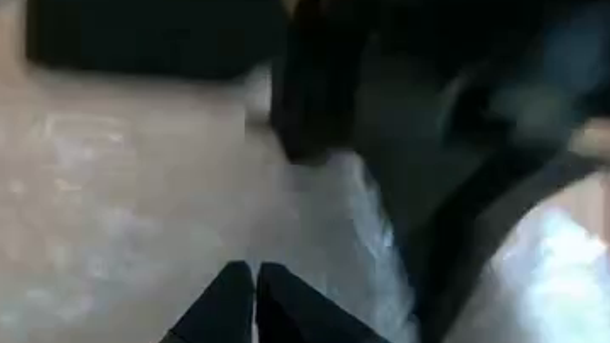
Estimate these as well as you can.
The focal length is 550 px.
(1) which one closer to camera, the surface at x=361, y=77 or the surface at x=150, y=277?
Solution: The surface at x=361, y=77
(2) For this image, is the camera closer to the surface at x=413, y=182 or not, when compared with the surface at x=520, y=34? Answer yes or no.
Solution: No
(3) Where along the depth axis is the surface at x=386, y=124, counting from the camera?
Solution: Around 110 mm
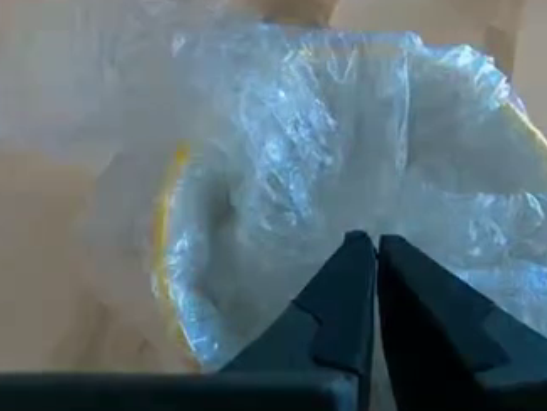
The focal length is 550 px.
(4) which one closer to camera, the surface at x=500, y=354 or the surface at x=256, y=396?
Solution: The surface at x=256, y=396
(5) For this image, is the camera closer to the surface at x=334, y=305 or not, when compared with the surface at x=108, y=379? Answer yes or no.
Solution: No
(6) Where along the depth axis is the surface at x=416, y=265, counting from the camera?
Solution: Around 87 mm
